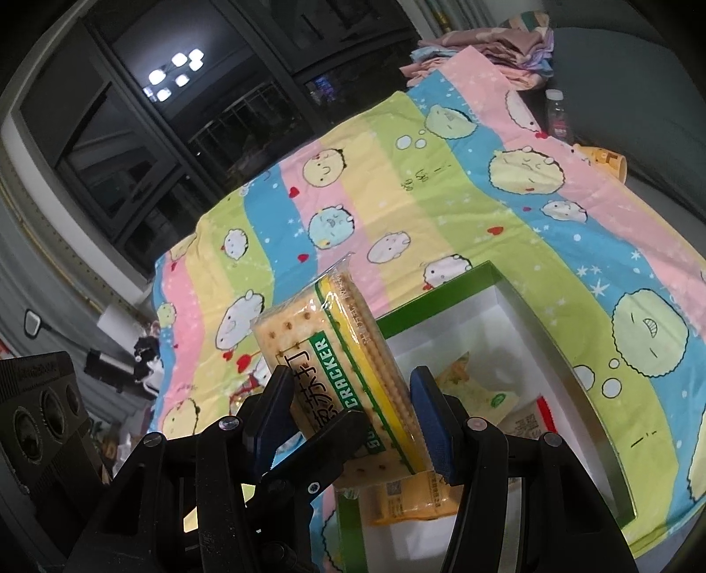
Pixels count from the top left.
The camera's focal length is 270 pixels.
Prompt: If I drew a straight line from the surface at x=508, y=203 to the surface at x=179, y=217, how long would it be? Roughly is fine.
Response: Best guess: 136 cm.

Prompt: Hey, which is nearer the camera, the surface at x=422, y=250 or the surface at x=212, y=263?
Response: The surface at x=422, y=250, it seems.

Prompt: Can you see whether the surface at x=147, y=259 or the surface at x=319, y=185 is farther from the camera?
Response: the surface at x=147, y=259

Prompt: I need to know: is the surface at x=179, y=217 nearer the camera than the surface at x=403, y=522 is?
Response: No.

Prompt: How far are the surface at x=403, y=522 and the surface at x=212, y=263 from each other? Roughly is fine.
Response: Looks like 67 cm.

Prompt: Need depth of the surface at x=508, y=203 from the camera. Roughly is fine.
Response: About 38 cm.

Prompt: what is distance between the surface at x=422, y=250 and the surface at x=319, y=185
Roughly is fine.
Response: Around 30 cm.

